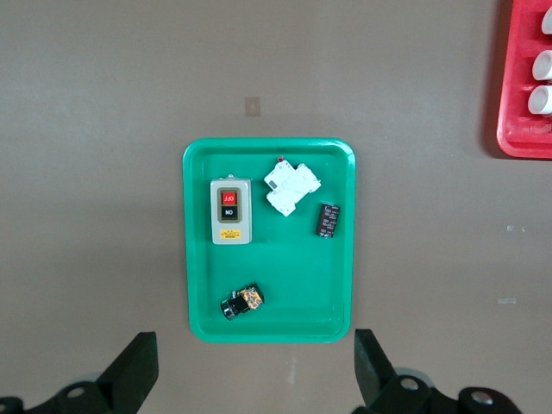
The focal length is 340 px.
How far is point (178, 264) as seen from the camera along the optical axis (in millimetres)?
560

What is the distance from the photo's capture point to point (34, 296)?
56.9 centimetres

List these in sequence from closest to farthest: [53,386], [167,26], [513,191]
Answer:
[167,26] < [513,191] < [53,386]

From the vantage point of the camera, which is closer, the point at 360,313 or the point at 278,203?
the point at 278,203

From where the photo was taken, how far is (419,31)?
505mm

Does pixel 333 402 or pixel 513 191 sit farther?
pixel 333 402

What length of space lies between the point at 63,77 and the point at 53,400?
560 mm

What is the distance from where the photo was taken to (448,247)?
55.5 centimetres

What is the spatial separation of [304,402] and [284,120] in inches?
19.45

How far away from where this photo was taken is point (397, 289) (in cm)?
56.6

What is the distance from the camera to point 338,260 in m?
0.546

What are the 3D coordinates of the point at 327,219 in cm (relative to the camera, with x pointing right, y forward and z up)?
(7.5, 52.0, -1.4)

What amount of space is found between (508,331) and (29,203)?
841mm

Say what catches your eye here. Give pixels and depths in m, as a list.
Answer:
- little black block (329, 219): 0.520 m
- green tray (193, 285): 0.533 m
- grey switch box (230, 212): 0.493 m
- white breaker (292, 186): 0.505 m

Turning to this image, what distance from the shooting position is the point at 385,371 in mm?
115

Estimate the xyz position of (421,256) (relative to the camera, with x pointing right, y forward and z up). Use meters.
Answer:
(0.239, 0.557, -0.077)

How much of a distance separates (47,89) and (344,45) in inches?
18.34

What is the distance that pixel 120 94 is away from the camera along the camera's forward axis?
0.519m
